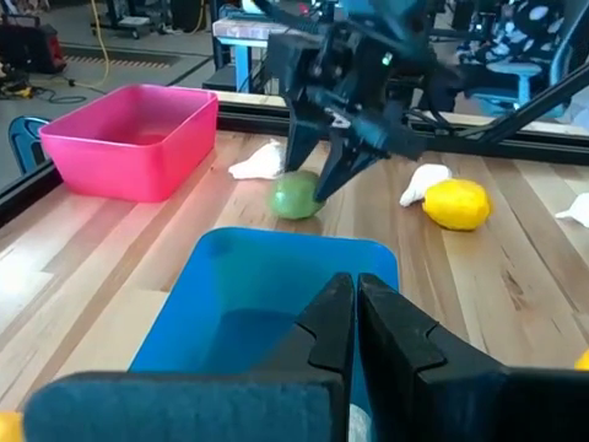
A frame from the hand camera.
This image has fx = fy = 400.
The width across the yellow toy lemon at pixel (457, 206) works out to 62 millimetres.
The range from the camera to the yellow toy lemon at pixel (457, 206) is 385 millimetres.
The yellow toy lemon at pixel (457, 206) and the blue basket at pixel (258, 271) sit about 211 millimetres from each other.
